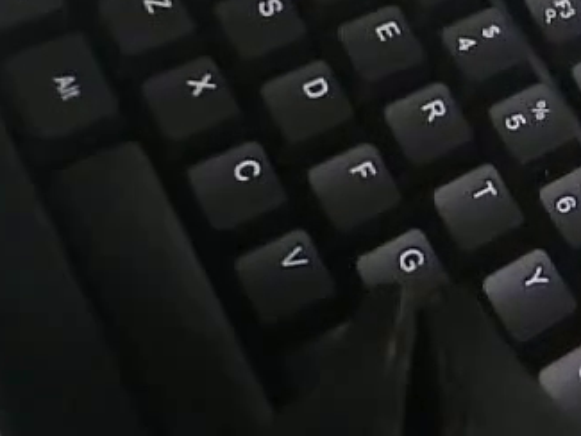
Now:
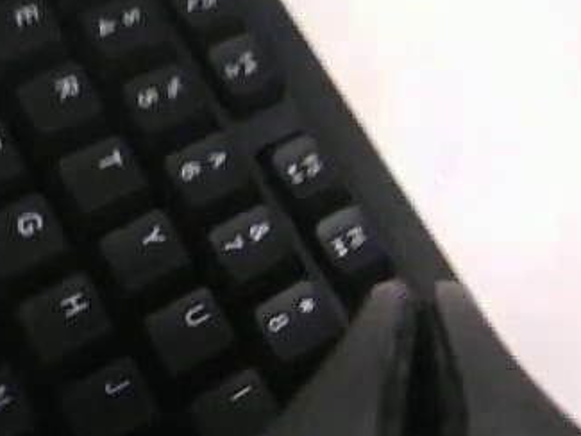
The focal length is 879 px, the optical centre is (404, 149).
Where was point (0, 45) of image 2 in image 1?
[367, 67]
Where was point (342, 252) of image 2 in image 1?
out of view
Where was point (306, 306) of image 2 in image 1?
out of view
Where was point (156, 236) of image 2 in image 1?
[538, 278]
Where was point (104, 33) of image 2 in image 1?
[466, 52]
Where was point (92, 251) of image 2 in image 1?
[476, 295]
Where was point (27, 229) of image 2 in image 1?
[409, 264]
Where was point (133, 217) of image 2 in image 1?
[512, 257]
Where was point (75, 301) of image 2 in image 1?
hidden
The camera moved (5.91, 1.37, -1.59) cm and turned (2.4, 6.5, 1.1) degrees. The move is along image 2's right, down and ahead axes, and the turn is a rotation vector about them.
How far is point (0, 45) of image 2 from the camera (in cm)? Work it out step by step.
Match in image 1: (367, 67)
Lens distortion: small
With the camera's turn undone = (367, 67) rotated by (-2.4, -6.5, -1.1) degrees = (265, 105)
Disparity in x = 265 − 0 = 265 px
Pixels from centre = 265 − 404 = -139 px
Depth = (focal length × move right − pixels from centre × move ahead) ÷ disparity = (879 × 5.91 − (-139) × (-1.59)) ÷ 265 = (5194.89 − 221.01) ÷ 265 = 4973.88 ÷ 265 = 18.8 cm
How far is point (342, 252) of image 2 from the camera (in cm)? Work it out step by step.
Match in image 1: out of view, so can't triangulate
Estimated depth ≈ 19.3 cm
